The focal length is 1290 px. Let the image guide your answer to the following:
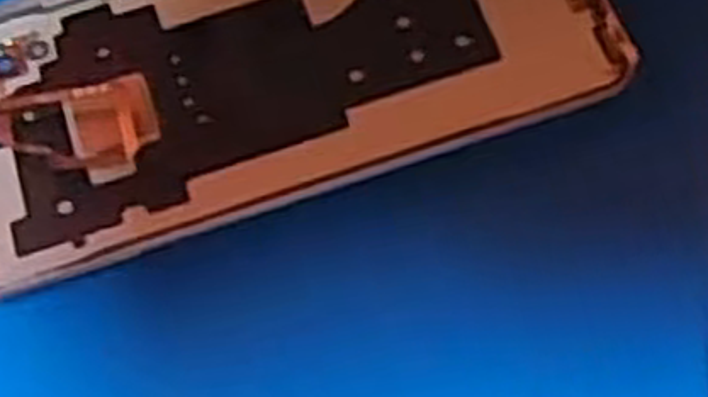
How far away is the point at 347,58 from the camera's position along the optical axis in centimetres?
29.8

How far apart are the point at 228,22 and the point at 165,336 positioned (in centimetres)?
7.7

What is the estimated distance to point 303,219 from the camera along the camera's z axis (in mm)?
280

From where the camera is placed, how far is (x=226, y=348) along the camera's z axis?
275 millimetres

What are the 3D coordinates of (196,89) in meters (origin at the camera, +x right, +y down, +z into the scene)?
(-0.036, -0.025, 0.297)

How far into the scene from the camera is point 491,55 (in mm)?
294

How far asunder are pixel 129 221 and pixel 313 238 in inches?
1.57

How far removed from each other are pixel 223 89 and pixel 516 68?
0.067 m

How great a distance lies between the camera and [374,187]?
0.923 feet

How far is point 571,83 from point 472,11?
0.030m

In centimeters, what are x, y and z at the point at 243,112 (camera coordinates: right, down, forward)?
(-2.5, -1.9, 29.3)

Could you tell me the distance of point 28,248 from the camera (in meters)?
0.282

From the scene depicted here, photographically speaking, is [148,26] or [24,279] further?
[148,26]

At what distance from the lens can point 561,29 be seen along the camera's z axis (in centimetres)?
29.6

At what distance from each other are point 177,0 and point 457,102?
73 mm

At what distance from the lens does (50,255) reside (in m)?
0.279

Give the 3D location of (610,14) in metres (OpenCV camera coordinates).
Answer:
(0.059, -0.042, 0.295)

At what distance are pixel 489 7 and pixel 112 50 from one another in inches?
3.50

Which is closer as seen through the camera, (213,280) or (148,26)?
(213,280)

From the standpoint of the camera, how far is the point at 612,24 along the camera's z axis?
0.965 ft
